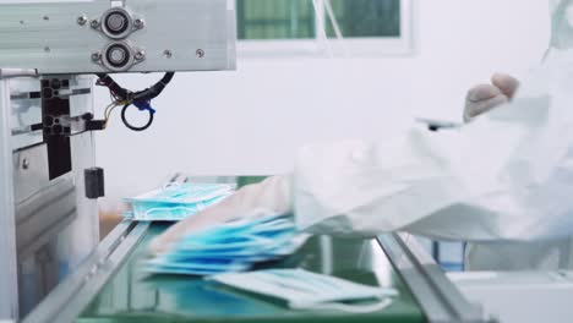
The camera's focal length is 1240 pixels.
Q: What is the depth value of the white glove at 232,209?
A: The depth is 51.5 in.
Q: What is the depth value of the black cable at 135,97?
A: The depth is 63.3 in.
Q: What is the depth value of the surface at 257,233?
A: The depth is 50.2 in.
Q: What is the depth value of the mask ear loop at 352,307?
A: The depth is 44.9 in.
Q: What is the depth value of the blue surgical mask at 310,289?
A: The depth is 46.4 in.
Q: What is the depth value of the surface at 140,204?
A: The depth is 65.1 in.
